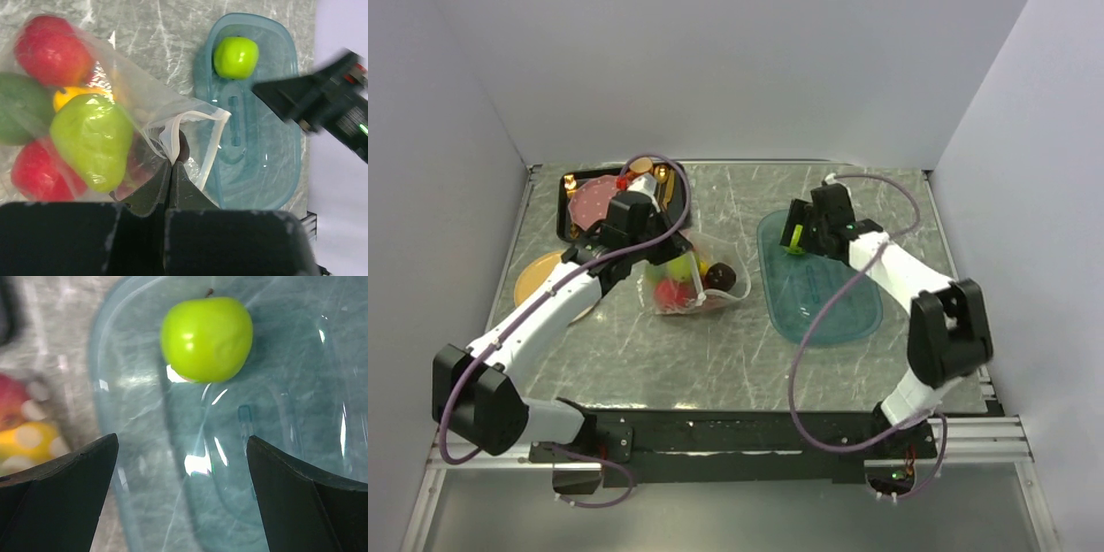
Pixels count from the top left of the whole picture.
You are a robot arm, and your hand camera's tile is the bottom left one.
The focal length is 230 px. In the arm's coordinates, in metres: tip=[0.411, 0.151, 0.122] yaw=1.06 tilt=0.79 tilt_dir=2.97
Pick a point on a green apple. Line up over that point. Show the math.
Green apple: at (206, 338)
Going straight down, the gripper lands at: (216, 415)
Offset right in the picture: about 0.007 m (as if seen from straight overhead; perspective puts the point's pixel left of the landing spot)
Offset up in the picture: about 0.072 m
Picture right, in the arm's axes = (cos(yaw), sin(yaw)) = (cos(1.06), sin(1.06)) = (0.489, 0.872)
Picture up, in the arm's axes = (-sin(yaw), cos(yaw)) = (-0.872, 0.489)
Move = offset right * picture right + offset up * picture up = 0.007 * (0.489, 0.872) + 0.072 * (-0.872, 0.489) = (-0.059, 0.041) m
Target = tip + move = (0.411, 0.151) + (-0.059, 0.041) = (0.352, 0.192) m
Distance to move = sqrt((-0.059)^2 + 0.041^2) = 0.072 m
Lined up to begin with (within 0.02 m)? 0.072 >= 0.02, so no
